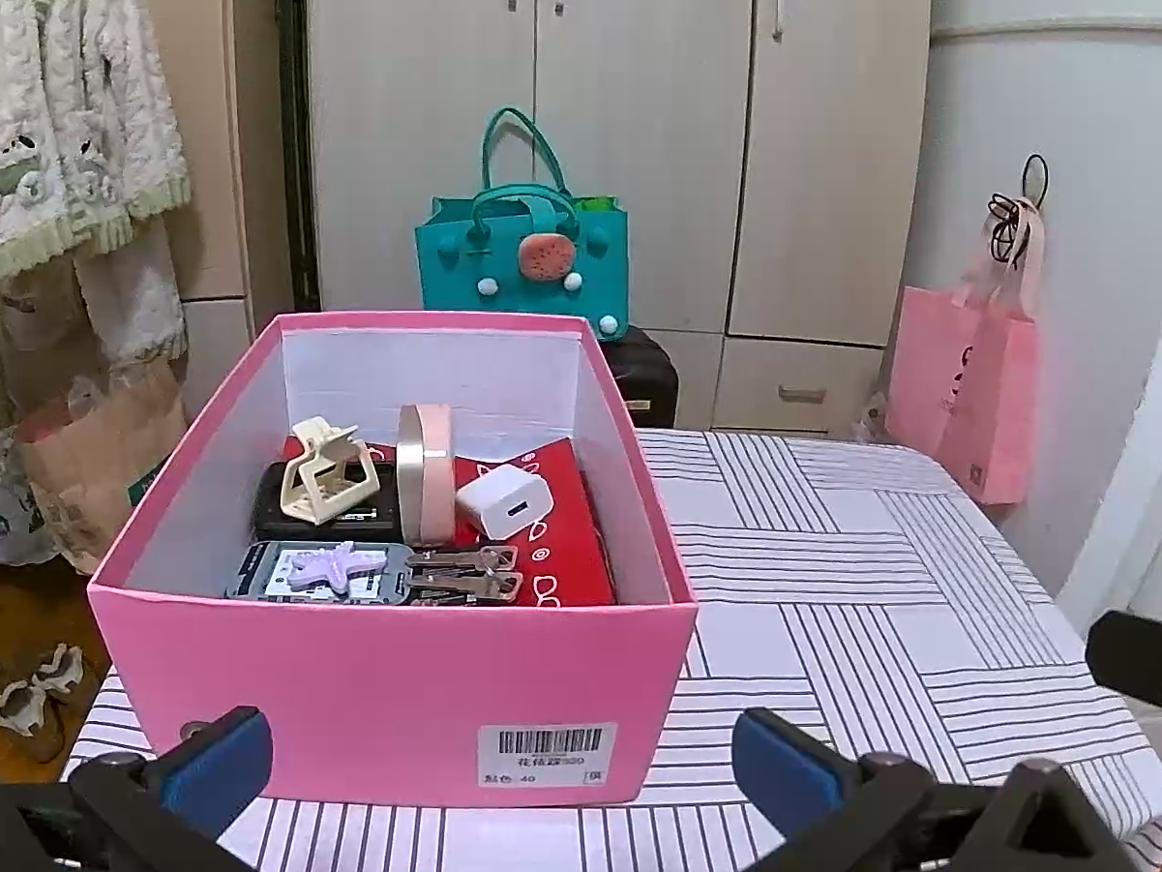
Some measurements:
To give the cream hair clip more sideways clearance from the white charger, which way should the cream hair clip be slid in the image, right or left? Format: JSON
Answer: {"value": "left"}
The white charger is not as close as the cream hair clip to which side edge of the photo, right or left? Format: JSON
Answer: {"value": "left"}
